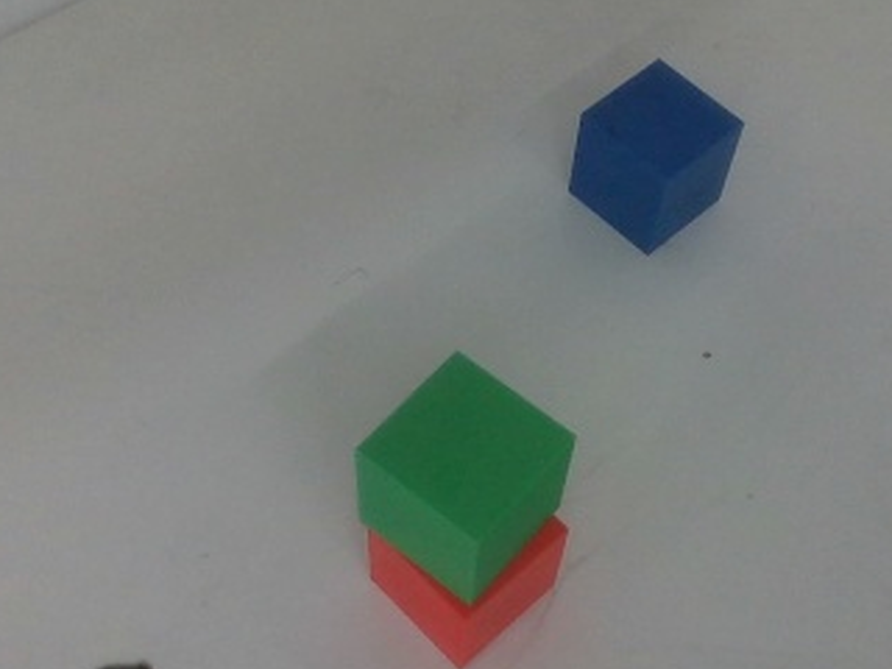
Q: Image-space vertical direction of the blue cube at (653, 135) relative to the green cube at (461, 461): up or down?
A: up
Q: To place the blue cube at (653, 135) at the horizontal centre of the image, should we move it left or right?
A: left
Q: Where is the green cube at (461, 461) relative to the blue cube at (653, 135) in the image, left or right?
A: left
